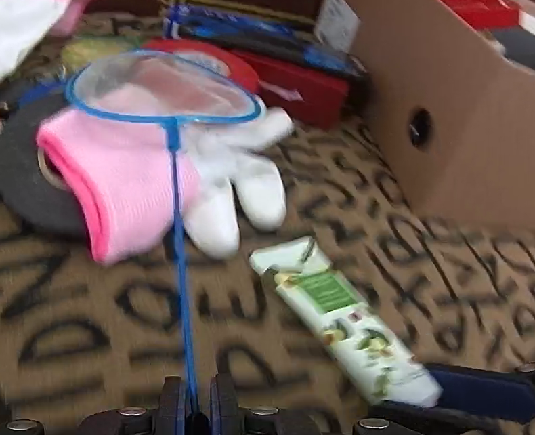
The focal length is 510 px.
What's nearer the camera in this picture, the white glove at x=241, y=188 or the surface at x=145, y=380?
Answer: surface at x=145, y=380
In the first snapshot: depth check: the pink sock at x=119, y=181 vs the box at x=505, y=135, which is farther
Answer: box
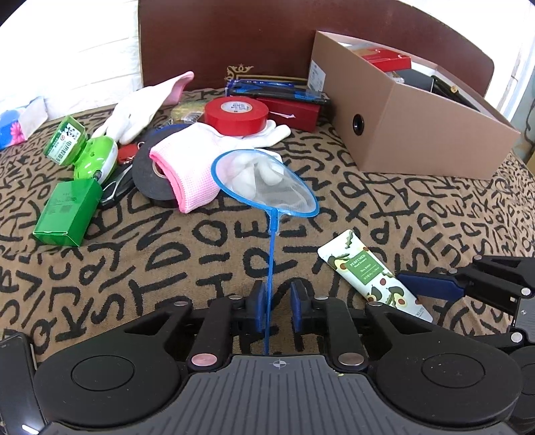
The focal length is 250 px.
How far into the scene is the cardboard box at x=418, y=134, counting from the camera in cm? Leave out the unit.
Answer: 23.8
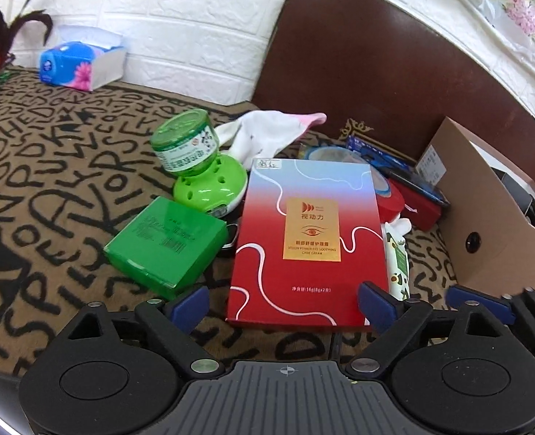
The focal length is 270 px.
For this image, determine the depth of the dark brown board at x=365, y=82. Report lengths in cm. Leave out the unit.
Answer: 37.2
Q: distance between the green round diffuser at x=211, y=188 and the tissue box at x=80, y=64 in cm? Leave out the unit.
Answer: 34.0
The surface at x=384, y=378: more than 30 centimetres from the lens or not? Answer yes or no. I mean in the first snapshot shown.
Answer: no
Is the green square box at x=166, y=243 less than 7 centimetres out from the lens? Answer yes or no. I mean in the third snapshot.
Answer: no
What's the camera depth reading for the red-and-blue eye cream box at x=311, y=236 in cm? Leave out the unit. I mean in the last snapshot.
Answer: 18.3
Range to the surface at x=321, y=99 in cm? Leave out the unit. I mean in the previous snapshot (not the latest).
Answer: 30.1
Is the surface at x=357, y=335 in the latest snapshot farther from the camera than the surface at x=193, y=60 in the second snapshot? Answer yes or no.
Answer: no
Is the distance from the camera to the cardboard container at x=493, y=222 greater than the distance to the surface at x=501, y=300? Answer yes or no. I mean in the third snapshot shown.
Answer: yes
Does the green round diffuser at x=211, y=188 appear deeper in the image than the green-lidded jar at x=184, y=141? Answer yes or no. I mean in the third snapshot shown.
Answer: yes
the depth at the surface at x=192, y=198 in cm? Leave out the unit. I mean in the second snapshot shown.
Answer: 19.5
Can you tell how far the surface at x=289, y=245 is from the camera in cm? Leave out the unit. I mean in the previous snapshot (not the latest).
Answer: 19.8
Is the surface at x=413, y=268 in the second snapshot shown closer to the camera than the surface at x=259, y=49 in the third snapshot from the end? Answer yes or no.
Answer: yes
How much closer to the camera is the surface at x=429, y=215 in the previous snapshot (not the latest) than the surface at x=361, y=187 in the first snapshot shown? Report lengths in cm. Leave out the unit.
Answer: 6.9
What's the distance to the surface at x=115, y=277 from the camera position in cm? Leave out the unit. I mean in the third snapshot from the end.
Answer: 20.7
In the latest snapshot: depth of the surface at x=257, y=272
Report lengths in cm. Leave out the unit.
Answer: 16.7
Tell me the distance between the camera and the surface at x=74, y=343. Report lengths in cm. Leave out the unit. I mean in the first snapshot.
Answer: 17.8
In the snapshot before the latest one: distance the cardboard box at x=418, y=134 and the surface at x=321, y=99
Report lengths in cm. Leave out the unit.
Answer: 13.6
